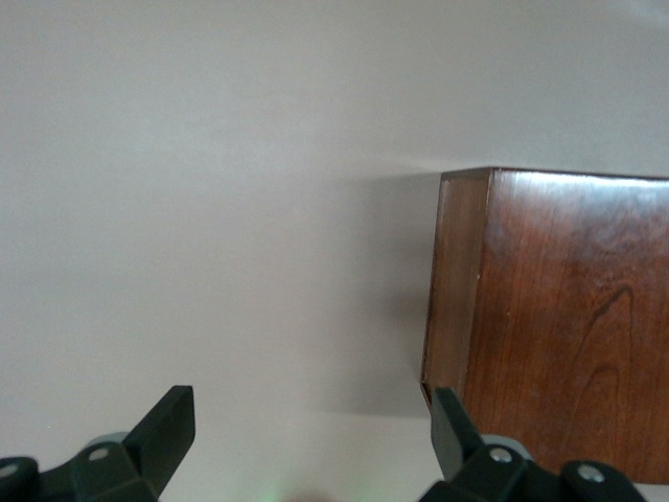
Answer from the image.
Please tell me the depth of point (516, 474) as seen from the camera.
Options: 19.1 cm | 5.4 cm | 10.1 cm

10.1 cm

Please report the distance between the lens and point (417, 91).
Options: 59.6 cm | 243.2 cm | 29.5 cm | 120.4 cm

59.6 cm

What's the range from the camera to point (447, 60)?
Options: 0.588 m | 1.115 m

0.588 m

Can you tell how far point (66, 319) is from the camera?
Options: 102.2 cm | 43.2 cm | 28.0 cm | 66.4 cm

66.4 cm

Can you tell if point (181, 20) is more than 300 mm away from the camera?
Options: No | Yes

Yes

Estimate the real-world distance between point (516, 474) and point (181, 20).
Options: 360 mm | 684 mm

684 mm

